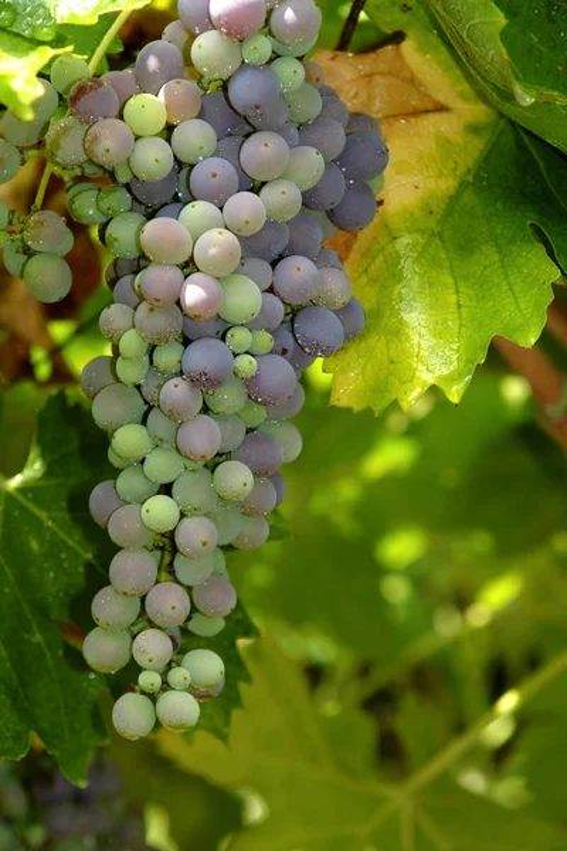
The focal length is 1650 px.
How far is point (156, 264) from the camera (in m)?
0.45
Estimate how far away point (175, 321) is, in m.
0.45
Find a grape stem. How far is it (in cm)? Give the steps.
Pixel: (107, 41)
Edges: (90, 73), (126, 9)
Size in pixels = sqrt((126 - 90)^2 + (73 - 9)^2) = 73 px
Physical size ≈ 2.1 cm
Depth = focal length * physical size / size in pixels = 1650 * 2.1 / 73 = 47.5 cm
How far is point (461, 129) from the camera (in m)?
0.57
